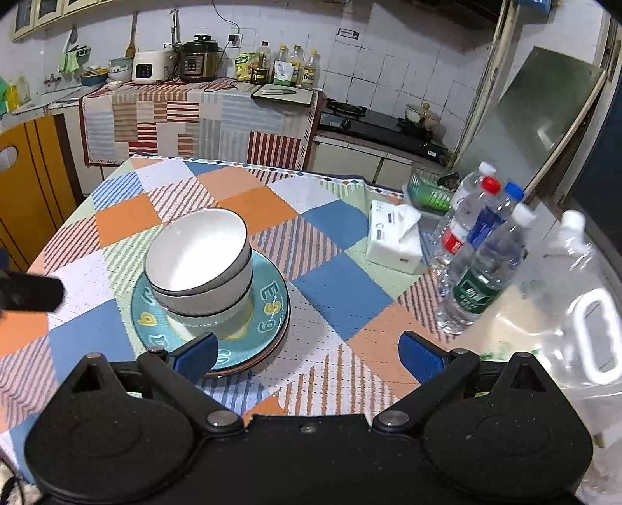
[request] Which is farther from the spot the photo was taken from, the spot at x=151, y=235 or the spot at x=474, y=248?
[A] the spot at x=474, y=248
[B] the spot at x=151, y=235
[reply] B
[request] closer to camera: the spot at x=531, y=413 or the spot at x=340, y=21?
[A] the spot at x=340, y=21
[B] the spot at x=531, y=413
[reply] B
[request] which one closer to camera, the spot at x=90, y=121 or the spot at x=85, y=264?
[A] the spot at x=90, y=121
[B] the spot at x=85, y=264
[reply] B
